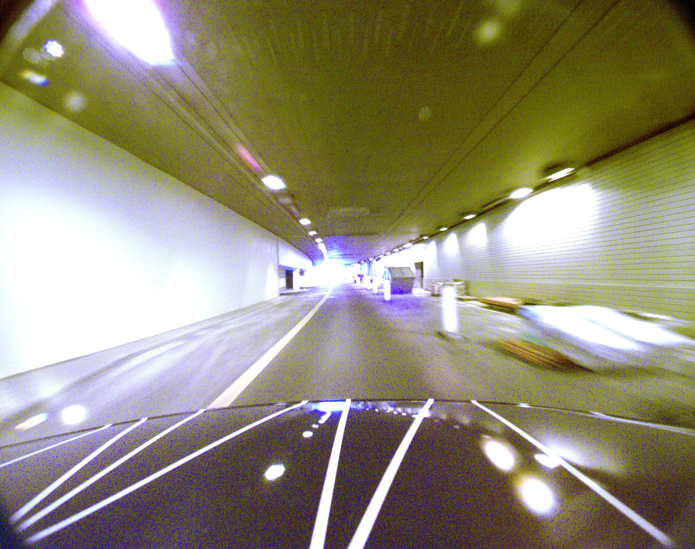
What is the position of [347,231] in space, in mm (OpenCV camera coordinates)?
(-108, -2929, 15762)

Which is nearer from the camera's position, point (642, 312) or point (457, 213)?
point (642, 312)

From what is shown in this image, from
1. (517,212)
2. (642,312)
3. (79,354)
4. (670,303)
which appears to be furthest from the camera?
(517,212)

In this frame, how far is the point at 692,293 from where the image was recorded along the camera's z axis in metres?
4.78

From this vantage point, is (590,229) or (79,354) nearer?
(79,354)

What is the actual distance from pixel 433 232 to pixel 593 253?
10.6 m

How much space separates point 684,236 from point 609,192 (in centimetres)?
195

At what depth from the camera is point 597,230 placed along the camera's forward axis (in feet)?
21.7

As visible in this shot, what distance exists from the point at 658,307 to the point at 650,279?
25.3 inches

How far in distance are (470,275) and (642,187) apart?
817cm

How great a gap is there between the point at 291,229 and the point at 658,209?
13569 millimetres

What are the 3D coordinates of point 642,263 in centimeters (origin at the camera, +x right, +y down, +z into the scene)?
(674, -31, 559)

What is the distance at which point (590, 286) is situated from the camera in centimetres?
683

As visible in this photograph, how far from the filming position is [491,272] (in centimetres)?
1166

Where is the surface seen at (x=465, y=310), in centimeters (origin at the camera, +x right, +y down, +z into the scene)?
(490, 140, 1028)

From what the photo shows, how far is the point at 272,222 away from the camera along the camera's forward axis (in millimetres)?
12231

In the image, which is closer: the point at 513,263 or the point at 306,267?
the point at 513,263

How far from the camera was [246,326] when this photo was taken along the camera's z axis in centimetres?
839

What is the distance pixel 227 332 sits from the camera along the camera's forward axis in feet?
25.0

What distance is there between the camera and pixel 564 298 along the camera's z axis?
24.9 feet

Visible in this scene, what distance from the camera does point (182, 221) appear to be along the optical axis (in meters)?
7.36

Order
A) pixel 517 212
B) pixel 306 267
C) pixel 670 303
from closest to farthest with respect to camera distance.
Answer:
pixel 670 303 < pixel 517 212 < pixel 306 267

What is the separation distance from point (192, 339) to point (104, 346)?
191 centimetres
